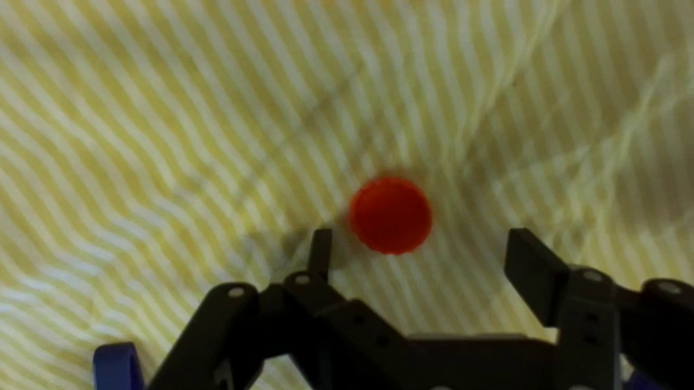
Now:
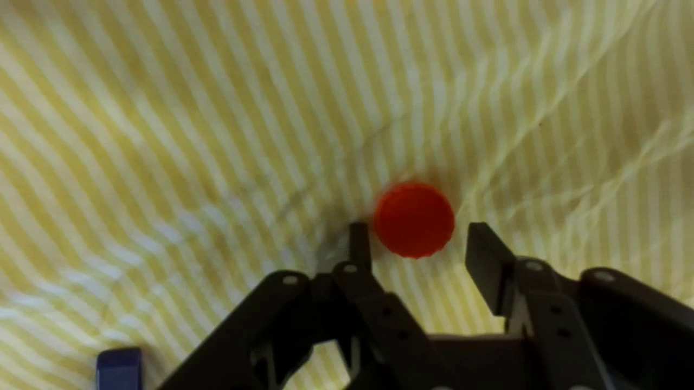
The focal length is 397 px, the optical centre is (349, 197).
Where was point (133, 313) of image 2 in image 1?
[116, 308]
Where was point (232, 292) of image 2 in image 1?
[203, 284]
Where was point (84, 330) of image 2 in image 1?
[74, 324]
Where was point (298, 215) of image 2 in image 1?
[255, 203]
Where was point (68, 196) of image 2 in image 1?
[36, 198]
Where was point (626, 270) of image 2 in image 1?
[661, 245]
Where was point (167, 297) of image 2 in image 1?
[144, 291]
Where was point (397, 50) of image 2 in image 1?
[317, 20]
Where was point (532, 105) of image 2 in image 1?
[492, 61]
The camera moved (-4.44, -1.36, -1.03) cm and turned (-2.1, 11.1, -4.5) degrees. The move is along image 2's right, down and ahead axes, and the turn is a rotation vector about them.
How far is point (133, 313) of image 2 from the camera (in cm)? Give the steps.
In image 1: (116, 308)
Lens distortion: small
Corrected for the turn = (116, 308) rotated by (2.1, -11.1, 4.5) degrees = (-8, 284)
Disparity in x = -8 - 133 = -141 px
Pixels from centre = -8 - 349 = -357 px
Depth = (focal length * move right - pixels from centre * move ahead) / disparity = (397 * (-4.44) - (-357) * (-1.03)) / (-141) = (-1762.68 - 367.71) / (-141) = -2130.39 / (-141) = 15.1 cm
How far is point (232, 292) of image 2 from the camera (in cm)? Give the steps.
In image 1: (203, 284)
Lens distortion: small
Corrected for the turn = (203, 284) rotated by (2.1, -11.1, 4.5) degrees = (103, 261)
Disparity in x = 103 - 232 = -129 px
Pixels from centre = 103 - 349 = -246 px
Depth = (focal length * move right - pixels from centre * move ahead) / disparity = (397 * (-4.44) - (-246) * (-1.03)) / (-129) = (-1762.68 - 253.38) / (-129) = -2016.06 / (-129) = 15.6 cm
